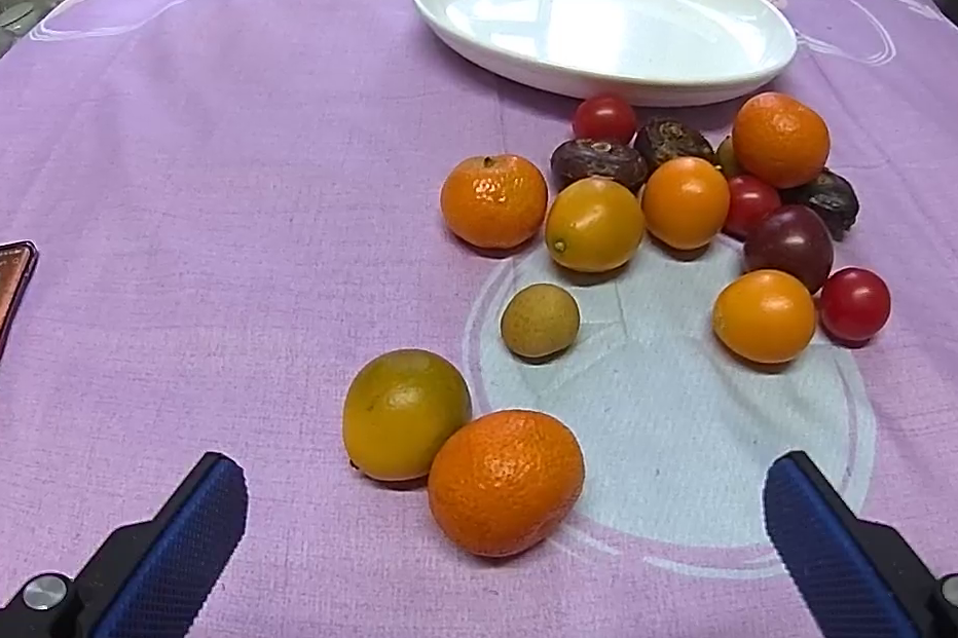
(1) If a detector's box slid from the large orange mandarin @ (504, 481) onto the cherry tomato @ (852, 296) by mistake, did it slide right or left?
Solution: right
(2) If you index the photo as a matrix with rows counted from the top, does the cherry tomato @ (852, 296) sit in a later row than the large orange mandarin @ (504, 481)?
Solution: no
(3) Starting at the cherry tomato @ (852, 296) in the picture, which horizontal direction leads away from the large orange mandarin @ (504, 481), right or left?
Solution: right
